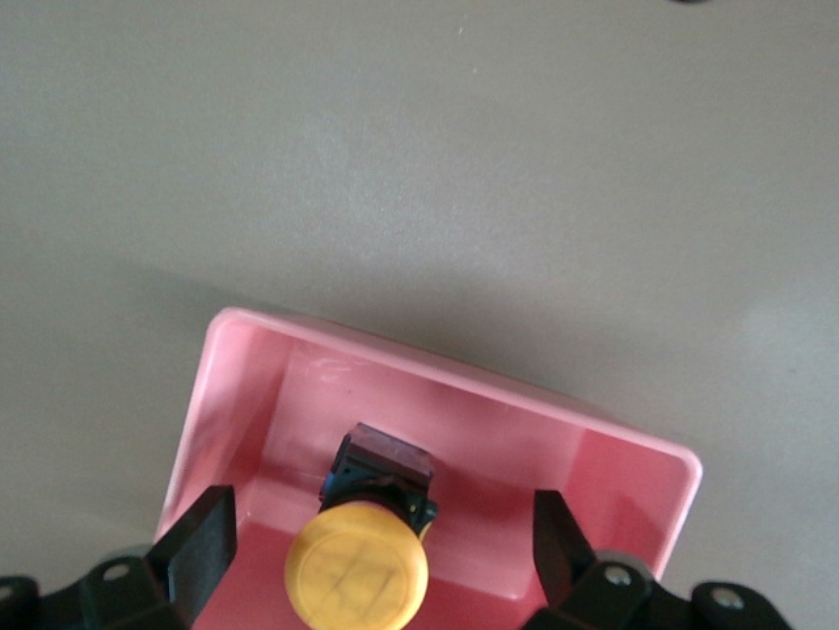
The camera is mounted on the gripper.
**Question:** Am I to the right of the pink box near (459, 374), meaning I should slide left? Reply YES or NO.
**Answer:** NO.

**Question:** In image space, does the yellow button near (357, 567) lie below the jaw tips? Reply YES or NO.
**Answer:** YES.

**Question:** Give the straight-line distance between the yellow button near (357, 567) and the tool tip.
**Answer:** About 3.2cm.

